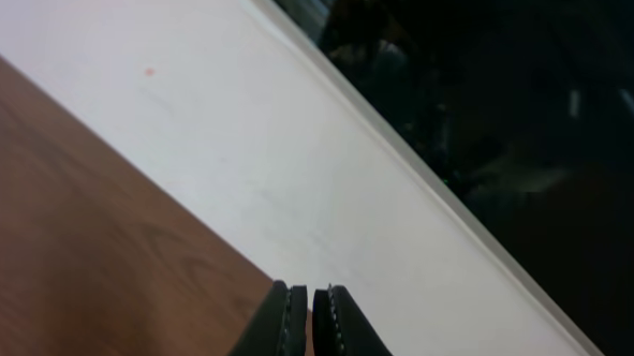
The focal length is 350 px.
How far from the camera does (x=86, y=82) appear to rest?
57.6 cm

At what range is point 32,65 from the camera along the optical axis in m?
0.57

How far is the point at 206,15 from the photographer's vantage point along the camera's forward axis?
0.52 metres

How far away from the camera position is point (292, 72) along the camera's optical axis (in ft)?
1.77

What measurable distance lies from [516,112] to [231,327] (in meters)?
0.62

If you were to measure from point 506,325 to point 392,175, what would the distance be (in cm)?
41.9

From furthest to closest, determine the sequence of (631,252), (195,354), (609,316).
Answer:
(609,316) > (631,252) > (195,354)

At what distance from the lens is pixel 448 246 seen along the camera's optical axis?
2.113ft

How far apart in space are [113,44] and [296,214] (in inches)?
16.34

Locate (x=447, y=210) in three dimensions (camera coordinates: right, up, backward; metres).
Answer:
(0.230, -0.057, -0.616)

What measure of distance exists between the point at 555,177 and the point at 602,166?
8.0cm

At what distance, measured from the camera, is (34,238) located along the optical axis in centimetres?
43.4

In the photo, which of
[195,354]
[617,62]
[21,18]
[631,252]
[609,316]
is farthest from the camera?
[609,316]

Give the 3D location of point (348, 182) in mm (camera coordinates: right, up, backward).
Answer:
(54, -8, -608)

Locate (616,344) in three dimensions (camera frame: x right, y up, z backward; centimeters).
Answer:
(69.2, -38.6, -81.2)

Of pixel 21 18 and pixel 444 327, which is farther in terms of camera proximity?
pixel 444 327

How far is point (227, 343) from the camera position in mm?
549

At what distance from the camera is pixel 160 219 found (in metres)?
0.60

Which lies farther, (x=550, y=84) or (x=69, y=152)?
(x=550, y=84)

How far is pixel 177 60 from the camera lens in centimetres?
54.7

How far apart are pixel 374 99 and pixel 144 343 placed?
523mm

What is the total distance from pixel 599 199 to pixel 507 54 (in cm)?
34.7
